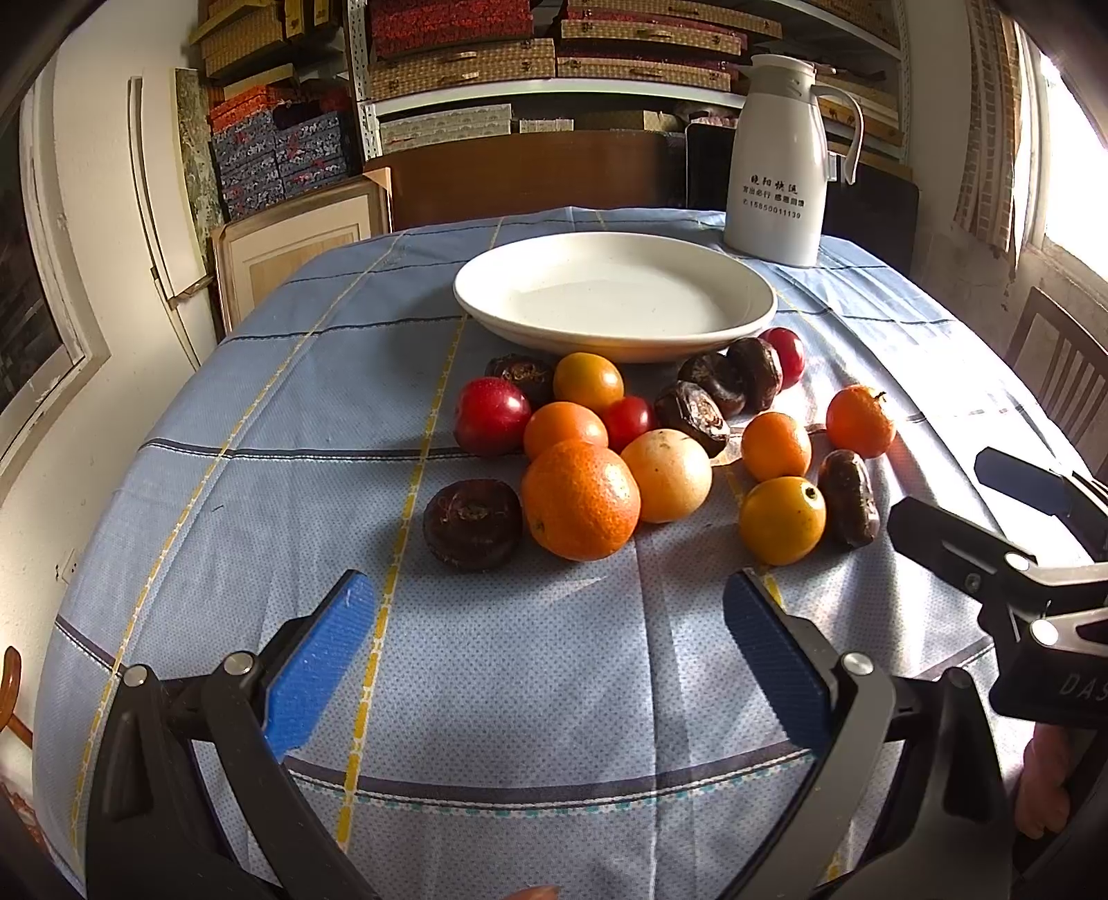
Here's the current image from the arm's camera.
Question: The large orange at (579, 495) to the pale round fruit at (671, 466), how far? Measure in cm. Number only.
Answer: 4.6

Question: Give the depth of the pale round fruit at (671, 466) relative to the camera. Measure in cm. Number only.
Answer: 16.7

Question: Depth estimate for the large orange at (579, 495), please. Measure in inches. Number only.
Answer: 5.7

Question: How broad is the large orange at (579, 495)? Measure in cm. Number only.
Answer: 4.2

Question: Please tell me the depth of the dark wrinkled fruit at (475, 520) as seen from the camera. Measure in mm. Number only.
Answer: 163

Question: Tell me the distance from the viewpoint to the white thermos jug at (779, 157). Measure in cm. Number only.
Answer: 36.9

